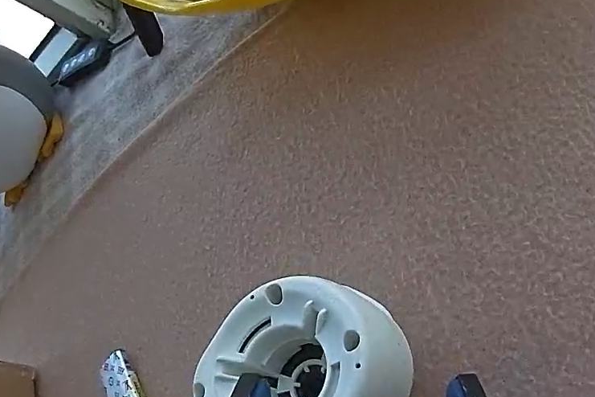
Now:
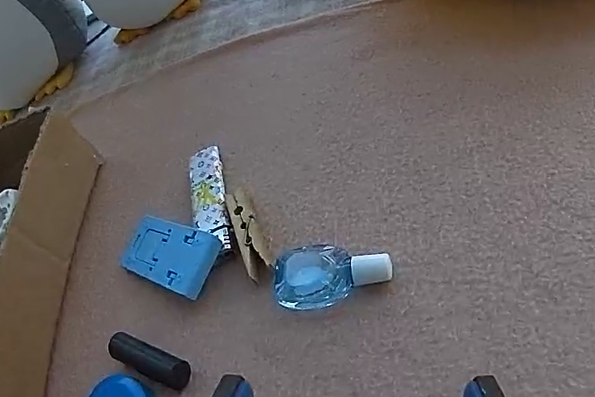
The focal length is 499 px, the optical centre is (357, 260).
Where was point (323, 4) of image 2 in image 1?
[175, 83]
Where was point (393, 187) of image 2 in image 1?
hidden
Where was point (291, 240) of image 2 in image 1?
out of view
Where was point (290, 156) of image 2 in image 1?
[196, 343]
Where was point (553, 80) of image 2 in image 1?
[506, 95]
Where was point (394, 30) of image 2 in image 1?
[260, 94]
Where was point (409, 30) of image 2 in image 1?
[278, 86]
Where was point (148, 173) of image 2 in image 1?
[75, 386]
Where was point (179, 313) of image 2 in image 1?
out of view
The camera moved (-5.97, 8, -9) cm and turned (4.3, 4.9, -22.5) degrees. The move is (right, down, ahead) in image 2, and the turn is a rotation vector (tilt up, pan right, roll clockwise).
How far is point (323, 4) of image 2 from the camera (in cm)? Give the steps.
In image 1: (175, 83)
Lens distortion: too large to triangulate
Depth by eye: about 35.9 cm
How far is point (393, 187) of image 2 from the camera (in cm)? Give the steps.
In image 1: hidden, so can't triangulate
Depth by eye: about 25.7 cm
